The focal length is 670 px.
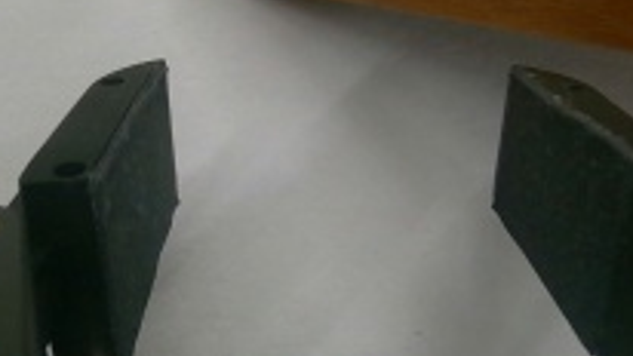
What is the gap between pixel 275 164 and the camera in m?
0.129

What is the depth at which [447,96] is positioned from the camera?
0.142 m

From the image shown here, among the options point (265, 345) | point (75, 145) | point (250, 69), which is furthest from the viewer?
point (250, 69)

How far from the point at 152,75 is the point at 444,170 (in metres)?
0.064

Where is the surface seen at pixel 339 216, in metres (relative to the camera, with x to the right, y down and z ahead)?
(0.004, 0.007, 0.127)

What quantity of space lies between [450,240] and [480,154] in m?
0.021

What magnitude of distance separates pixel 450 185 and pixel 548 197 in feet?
0.136

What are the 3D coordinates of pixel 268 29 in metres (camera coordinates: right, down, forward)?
(-0.010, -0.032, 0.141)

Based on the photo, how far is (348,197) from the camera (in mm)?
129

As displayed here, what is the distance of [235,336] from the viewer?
0.114 meters

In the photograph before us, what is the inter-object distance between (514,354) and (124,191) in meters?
0.077

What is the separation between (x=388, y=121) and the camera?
0.137 m

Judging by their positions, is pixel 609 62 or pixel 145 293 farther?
pixel 609 62

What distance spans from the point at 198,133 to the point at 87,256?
0.189 ft

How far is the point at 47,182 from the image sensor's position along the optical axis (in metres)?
0.070

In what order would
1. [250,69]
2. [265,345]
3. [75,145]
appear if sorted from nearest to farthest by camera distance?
[75,145] < [265,345] < [250,69]

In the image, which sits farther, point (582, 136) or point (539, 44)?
point (539, 44)

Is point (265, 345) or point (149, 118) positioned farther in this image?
point (265, 345)

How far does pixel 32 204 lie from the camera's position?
7.1cm

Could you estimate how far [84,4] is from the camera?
0.135 metres

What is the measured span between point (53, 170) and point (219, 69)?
6.7 cm

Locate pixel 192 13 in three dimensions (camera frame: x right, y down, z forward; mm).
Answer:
(-27, -35, 139)

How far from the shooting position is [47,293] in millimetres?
75
